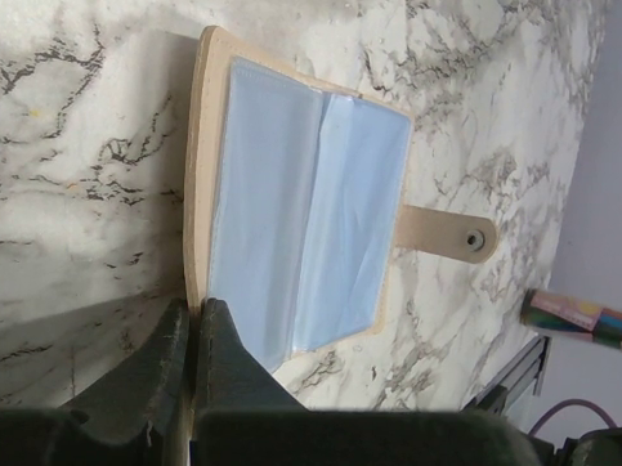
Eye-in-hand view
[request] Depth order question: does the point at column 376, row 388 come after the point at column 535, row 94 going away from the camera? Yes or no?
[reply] no
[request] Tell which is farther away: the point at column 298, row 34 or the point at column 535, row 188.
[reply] the point at column 535, row 188
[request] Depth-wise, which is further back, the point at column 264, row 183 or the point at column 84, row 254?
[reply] the point at column 264, row 183
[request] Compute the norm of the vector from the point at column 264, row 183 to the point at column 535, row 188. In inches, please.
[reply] ~17.4 in
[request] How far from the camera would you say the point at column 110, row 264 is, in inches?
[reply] ~5.3 in
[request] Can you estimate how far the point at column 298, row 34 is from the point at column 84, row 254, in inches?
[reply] ~4.0 in
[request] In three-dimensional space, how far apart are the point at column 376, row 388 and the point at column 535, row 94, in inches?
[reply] ~11.5 in
